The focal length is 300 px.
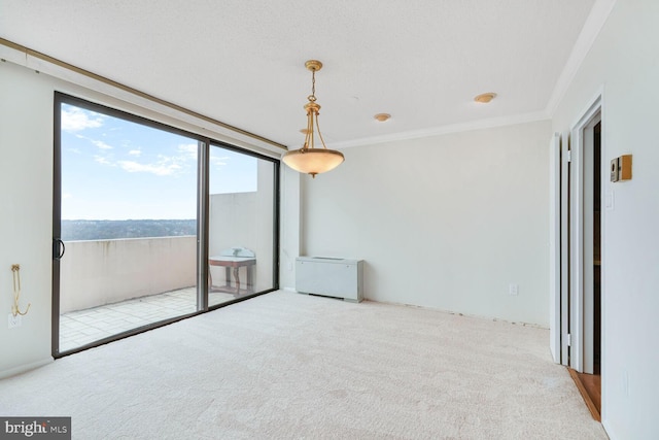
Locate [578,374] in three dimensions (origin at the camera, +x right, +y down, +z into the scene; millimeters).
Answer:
(1948, 1210, 2361)

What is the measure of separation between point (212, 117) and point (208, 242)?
1565 mm

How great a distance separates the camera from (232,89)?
114 inches

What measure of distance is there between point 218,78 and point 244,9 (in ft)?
3.25

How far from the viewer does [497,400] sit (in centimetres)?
203

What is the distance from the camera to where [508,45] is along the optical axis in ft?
7.07

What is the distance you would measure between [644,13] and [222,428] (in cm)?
292

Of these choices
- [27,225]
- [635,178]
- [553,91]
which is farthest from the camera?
[553,91]

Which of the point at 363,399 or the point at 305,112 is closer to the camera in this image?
the point at 363,399

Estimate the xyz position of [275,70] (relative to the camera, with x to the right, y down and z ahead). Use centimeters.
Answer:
(-45, -125, 252)

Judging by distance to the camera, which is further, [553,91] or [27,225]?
[553,91]

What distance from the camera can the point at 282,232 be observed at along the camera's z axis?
5234 mm

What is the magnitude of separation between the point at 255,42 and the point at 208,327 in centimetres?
288

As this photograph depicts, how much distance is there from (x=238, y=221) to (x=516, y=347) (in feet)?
12.1

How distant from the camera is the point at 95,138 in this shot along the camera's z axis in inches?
114

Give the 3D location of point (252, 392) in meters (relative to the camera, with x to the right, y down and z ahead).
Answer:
(-0.54, 1.21, 2.12)

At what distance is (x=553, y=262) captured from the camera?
2561 millimetres

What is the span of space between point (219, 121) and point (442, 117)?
276 cm

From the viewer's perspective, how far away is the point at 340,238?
4.80 m

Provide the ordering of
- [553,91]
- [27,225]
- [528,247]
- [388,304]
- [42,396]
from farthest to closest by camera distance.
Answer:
[388,304] → [528,247] → [553,91] → [27,225] → [42,396]

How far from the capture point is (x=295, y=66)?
8.04 ft

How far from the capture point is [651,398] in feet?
4.04
